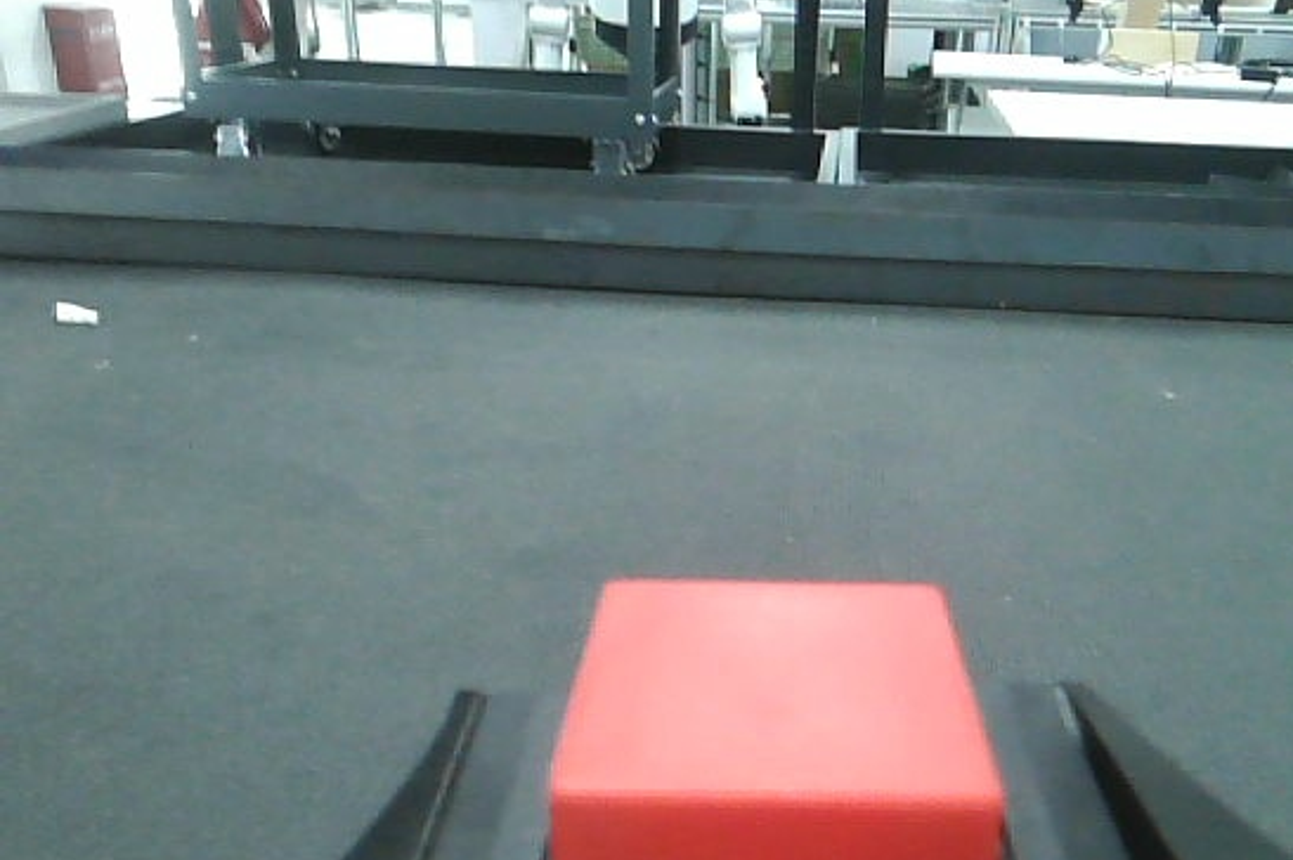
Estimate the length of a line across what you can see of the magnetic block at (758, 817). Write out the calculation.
Physical span ≈ 3.3 cm
Endpoints: (551, 817), (1003, 817)
Span in the image = 1003 - 551 = 452 px
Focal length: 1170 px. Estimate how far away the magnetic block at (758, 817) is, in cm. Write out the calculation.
Depth = focal length · physical span / span in the image = 1170 · 3.3 / 452 = 8.5 cm
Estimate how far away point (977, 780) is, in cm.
8.7
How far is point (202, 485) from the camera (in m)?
0.645
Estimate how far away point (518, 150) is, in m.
1.741
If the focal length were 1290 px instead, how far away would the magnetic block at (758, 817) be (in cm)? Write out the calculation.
Depth = focal length · physical span / span in the image = 1290 · 3.3 / 452 = 9.4 cm
